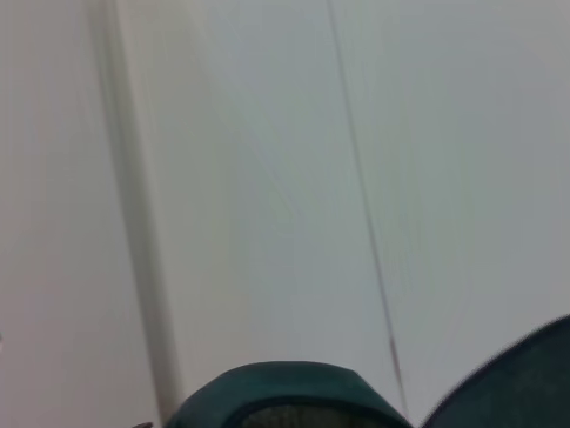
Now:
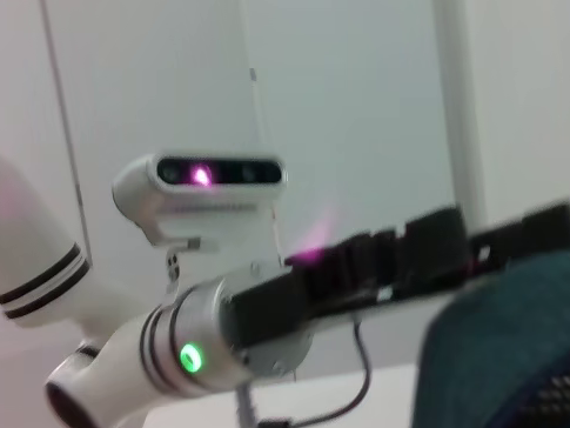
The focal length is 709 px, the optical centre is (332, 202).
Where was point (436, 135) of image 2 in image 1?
[123, 286]
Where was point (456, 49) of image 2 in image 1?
[137, 205]
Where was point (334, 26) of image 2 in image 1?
[9, 186]
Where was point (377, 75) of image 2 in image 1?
[59, 232]
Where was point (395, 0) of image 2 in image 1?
[73, 161]
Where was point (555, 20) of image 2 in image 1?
[213, 187]
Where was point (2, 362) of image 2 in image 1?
out of view
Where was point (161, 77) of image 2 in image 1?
out of view
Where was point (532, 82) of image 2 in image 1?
[202, 238]
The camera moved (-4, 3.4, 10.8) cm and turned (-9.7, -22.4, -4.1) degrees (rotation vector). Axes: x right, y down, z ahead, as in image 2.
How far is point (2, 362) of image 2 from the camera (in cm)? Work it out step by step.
Match in image 1: out of view, so can't triangulate
Depth by eye ≈ 129.6 cm
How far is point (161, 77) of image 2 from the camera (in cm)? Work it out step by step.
Match in image 1: out of view, so can't triangulate
Depth by eye ≈ 129.9 cm
